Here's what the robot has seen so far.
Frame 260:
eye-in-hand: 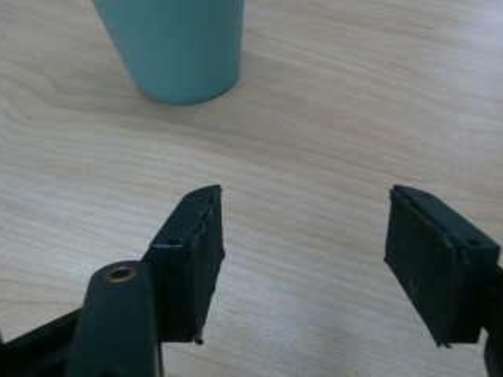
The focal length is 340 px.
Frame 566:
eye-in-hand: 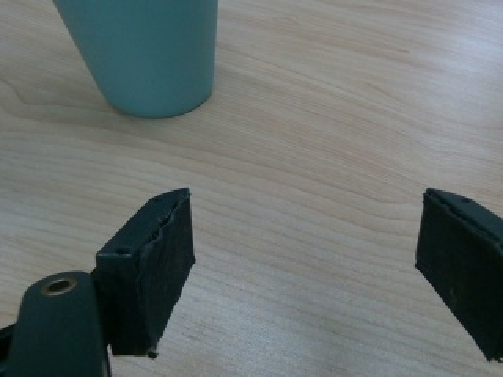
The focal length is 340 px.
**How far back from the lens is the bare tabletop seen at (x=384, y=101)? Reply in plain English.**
As far as I can tell, the bare tabletop seen at (x=384, y=101) is 8.8 inches from the camera.

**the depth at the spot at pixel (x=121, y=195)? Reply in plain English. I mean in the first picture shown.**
The spot at pixel (x=121, y=195) has a depth from the camera of 6.8 inches.

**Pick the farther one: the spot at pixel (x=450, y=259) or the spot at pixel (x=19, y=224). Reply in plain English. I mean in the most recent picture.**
Out of the spot at pixel (x=450, y=259) and the spot at pixel (x=19, y=224), the one further from the camera is the spot at pixel (x=19, y=224).

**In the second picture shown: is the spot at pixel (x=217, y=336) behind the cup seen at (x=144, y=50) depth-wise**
no

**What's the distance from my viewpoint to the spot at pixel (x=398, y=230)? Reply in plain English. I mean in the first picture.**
From where the picture was taken, the spot at pixel (x=398, y=230) is about 3.6 inches away.

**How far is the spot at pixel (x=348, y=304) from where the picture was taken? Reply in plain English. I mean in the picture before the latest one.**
The scene depth at the spot at pixel (x=348, y=304) is 5.5 inches.

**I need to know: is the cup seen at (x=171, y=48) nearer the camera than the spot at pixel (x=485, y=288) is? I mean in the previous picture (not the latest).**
no

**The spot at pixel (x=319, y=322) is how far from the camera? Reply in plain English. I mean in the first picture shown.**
From where the picture was taken, the spot at pixel (x=319, y=322) is about 5.4 inches away.

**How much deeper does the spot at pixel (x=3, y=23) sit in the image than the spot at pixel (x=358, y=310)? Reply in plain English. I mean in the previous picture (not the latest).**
The extra depth of the spot at pixel (x=3, y=23) over the spot at pixel (x=358, y=310) is 4.7 inches.

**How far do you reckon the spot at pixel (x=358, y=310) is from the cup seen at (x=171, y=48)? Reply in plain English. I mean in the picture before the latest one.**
The real-world distance between the spot at pixel (x=358, y=310) and the cup seen at (x=171, y=48) is approximately 6.0 inches.

